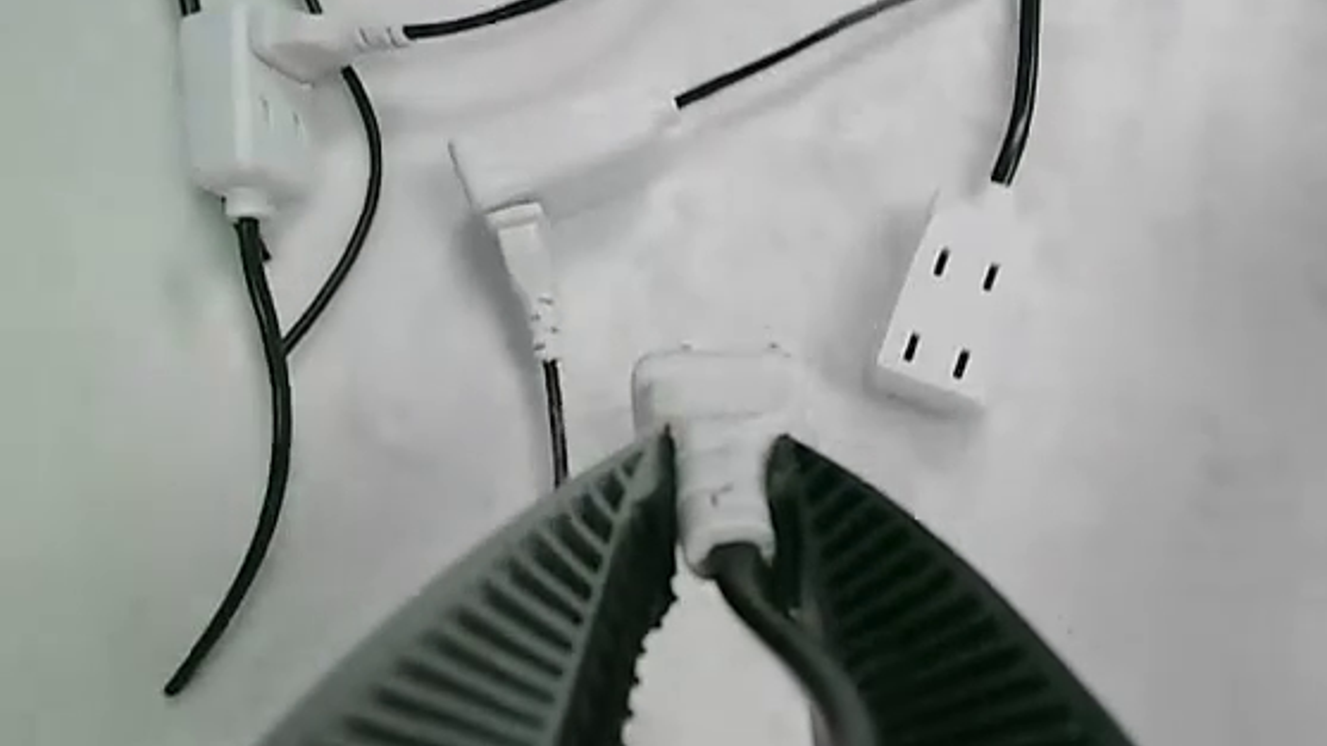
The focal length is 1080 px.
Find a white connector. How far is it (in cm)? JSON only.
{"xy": [935, 361], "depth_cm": 25.1}
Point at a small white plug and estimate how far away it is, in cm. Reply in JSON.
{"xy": [246, 134], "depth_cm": 27.6}
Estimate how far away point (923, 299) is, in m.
0.255
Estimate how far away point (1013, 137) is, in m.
0.261
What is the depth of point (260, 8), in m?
0.277
